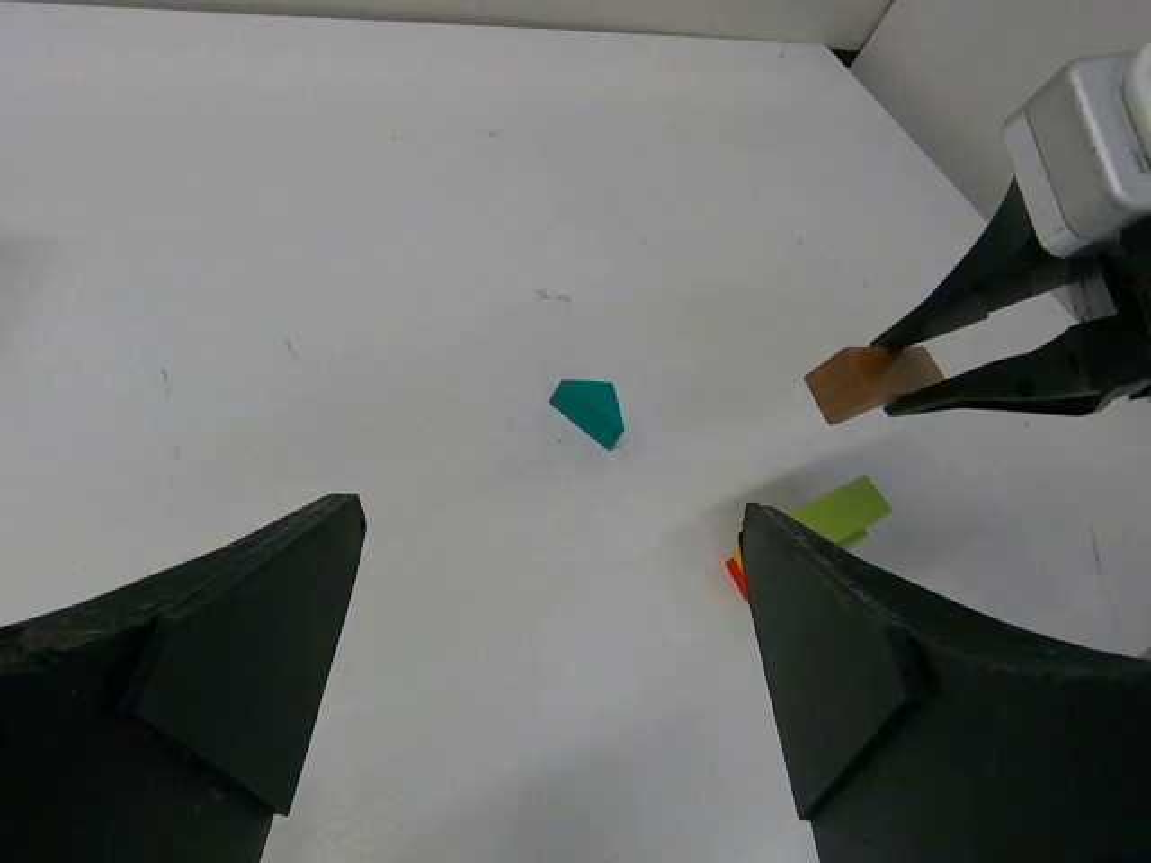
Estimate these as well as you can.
Question: Where, right or left, would the lime-green block @ (x=840, y=516) be in a top-bottom flipped copy of the picture?
Answer: Right.

Question: Approaching the teal peaked block @ (x=588, y=403) to sweep it apart from the lime-green block @ (x=840, y=516): come at it from the left or right, in camera terms?
Answer: Right.

